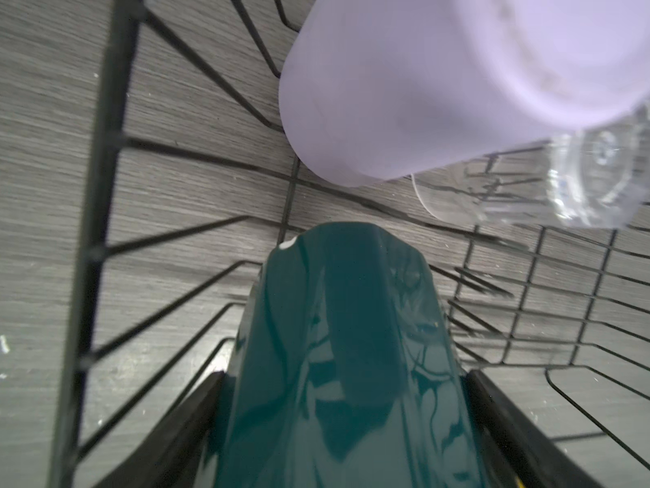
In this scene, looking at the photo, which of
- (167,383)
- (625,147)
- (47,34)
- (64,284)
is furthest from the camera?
(167,383)

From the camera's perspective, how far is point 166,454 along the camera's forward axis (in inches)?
2.65

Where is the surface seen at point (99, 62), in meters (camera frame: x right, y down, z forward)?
(-0.117, -0.088, 0.146)

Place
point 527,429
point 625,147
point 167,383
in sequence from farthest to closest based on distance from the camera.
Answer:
1. point 167,383
2. point 625,147
3. point 527,429

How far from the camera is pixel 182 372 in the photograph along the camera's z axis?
0.193 meters

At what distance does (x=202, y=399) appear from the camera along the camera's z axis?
3.28 inches

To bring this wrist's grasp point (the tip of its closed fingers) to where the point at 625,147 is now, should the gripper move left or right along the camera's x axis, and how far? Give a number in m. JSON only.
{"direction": "right", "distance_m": 0.129}

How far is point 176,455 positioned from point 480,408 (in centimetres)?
8.3

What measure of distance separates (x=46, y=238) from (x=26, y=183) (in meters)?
0.028

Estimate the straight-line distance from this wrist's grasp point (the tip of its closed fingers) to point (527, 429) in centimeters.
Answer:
5.4

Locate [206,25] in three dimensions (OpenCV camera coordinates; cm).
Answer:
(-6.7, -11.5, 15.4)

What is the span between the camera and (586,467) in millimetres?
385

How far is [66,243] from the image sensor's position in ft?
0.525

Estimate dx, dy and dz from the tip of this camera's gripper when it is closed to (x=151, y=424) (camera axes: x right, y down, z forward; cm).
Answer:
(-12.2, 6.6, 10.0)

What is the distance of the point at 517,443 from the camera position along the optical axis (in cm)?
6.4

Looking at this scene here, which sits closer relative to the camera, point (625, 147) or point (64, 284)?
point (625, 147)

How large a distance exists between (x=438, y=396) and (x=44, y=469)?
0.814ft

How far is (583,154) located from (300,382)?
136 mm

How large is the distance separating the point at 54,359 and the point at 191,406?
0.498 feet

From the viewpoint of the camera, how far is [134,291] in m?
0.174

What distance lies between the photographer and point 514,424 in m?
0.067

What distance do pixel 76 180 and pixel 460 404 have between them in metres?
0.201

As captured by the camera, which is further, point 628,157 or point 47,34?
point 47,34

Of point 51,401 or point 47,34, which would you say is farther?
point 51,401

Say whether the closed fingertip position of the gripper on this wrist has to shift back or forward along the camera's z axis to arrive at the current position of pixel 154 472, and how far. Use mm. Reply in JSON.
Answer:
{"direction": "back", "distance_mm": 32}

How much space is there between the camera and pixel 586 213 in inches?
4.46

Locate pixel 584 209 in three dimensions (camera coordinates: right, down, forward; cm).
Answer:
(11.5, -1.4, 11.2)
